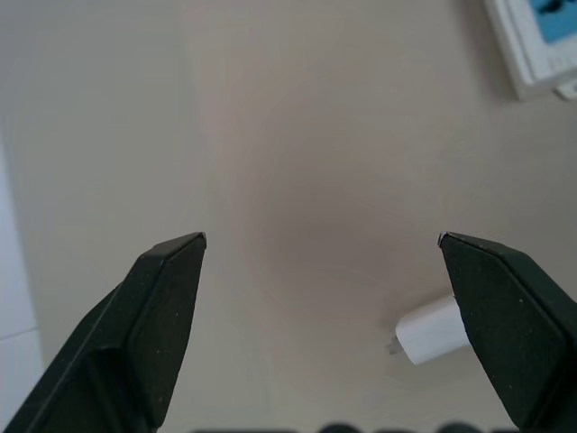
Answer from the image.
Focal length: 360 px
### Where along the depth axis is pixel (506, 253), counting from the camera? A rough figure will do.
roughly 8 cm

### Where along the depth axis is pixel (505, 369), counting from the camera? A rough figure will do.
roughly 7 cm

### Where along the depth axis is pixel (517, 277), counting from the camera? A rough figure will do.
roughly 7 cm

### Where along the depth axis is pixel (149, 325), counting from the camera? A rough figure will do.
roughly 6 cm

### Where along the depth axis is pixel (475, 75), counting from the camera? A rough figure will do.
roughly 20 cm

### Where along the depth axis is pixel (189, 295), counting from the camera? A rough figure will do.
roughly 9 cm

